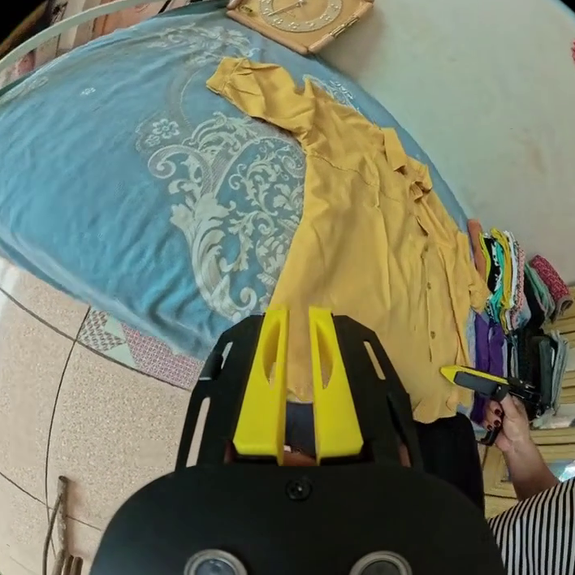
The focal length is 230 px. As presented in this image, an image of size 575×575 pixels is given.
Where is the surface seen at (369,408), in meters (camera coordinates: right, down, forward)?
(0.027, 0.040, 0.066)

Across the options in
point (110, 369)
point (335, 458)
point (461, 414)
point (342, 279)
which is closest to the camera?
point (335, 458)

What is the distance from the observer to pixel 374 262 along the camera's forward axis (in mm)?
338

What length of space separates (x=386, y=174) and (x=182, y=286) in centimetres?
49.1

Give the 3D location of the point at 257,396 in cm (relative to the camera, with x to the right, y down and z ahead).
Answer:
(-1.1, 3.7, 7.1)

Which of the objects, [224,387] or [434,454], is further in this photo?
[434,454]

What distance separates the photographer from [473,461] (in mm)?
297

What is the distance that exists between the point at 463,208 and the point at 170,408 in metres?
1.403

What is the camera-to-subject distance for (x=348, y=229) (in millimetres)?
323

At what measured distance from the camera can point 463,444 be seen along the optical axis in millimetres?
333

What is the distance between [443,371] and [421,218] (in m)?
0.366

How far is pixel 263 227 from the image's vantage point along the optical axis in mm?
253

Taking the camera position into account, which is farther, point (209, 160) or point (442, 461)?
point (442, 461)

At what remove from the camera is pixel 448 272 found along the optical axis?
1.615ft

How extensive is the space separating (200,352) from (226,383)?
237 mm

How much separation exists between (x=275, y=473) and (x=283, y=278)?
0.650 ft

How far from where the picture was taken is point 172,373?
58.7cm

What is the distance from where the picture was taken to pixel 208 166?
238mm

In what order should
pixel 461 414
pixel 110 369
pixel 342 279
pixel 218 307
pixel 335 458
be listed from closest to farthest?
pixel 335 458 < pixel 218 307 < pixel 342 279 < pixel 461 414 < pixel 110 369

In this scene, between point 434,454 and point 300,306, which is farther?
point 434,454

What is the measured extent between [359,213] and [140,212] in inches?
12.08

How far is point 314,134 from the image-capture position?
345 mm

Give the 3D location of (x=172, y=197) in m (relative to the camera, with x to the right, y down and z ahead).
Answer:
(-0.114, -0.092, 0.206)
